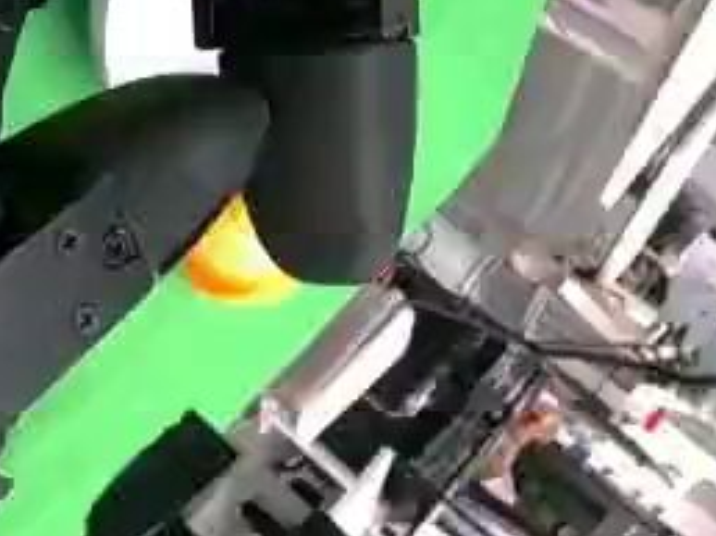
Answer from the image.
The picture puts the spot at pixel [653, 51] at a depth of 1.61 m.
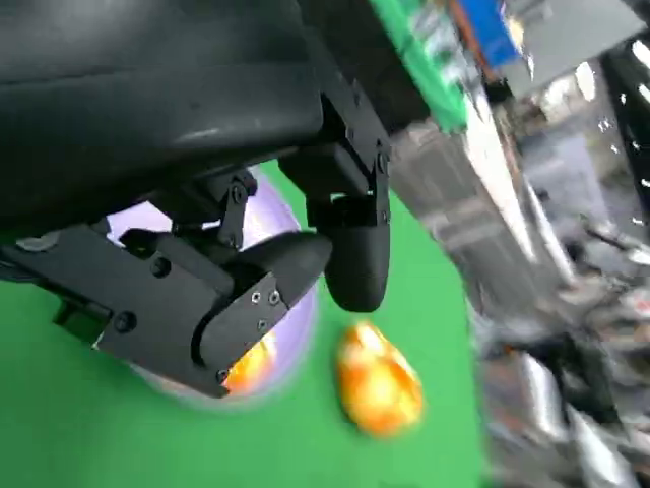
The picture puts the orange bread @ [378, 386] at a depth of 0.34 m.
